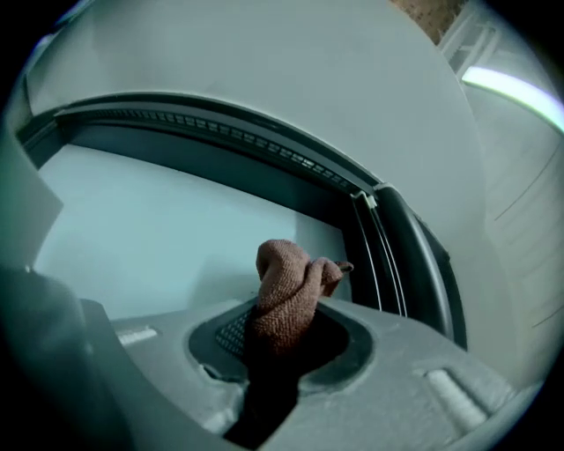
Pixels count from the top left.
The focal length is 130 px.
<question>Which sits in front relative to the camera, point [218, 194] or the cloth @ [286, 286]?</question>
<answer>cloth @ [286, 286]</answer>
<question>Looking at this photo, is point [248, 244] farther from the camera than point [315, 129]? Answer yes or no.</question>
<answer>no</answer>
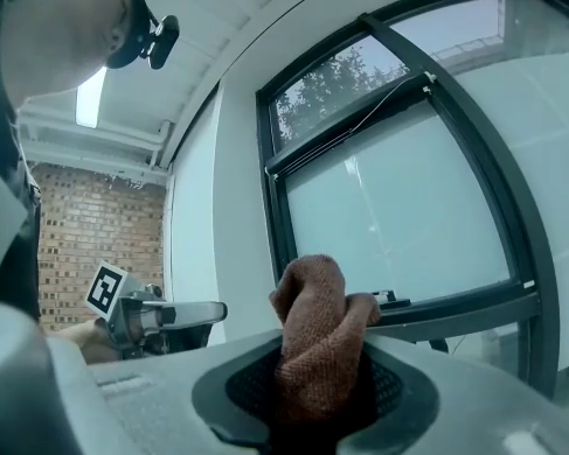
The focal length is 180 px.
<question>Which sits in front relative to the camera, the cloth @ [318, 334] or point [365, 239]?</question>
<answer>cloth @ [318, 334]</answer>
<question>Looking at this photo, is point [178, 147] farther from the camera than point [356, 342]? Answer yes or no.</question>
<answer>yes</answer>
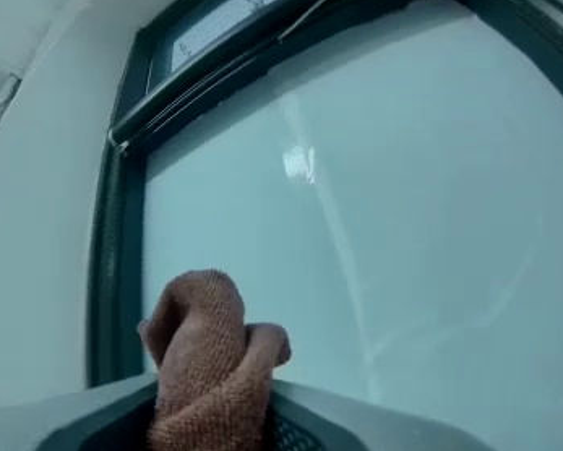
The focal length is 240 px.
<question>Which sits in front relative to the camera, point [133, 224] or the brown cloth @ [205, 356]?</question>
<answer>brown cloth @ [205, 356]</answer>
<question>Looking at this photo, is point [388, 70] farther from the camera than point [101, 163]? Answer yes or no.</question>
<answer>no</answer>
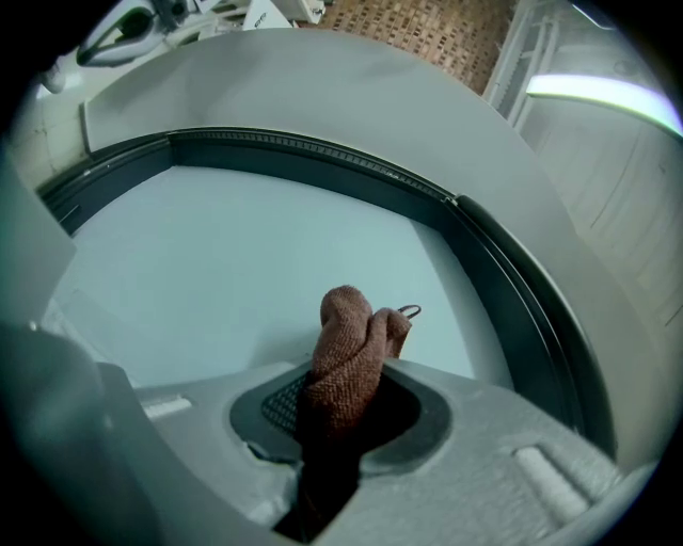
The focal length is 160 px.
<question>Which sits in front relative to the camera, the brown cloth @ [350, 346] or point [403, 246]?</question>
<answer>brown cloth @ [350, 346]</answer>
<question>Looking at this photo, is point [272, 167] farther from the camera than point [272, 372]? Answer yes or no.</question>
<answer>yes</answer>
